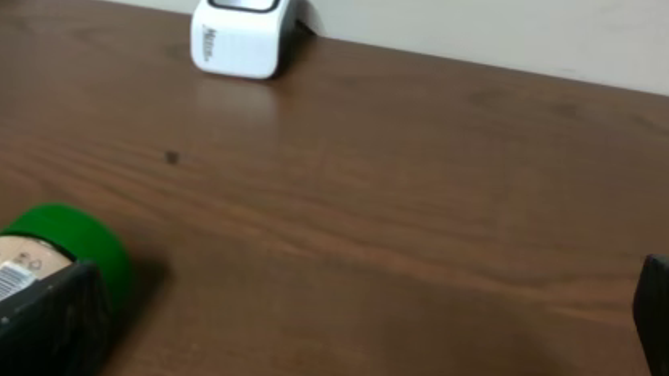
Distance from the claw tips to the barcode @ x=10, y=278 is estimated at 0.194 meters.
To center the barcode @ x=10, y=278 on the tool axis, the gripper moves 0.149 meters left and 0.080 meters down.
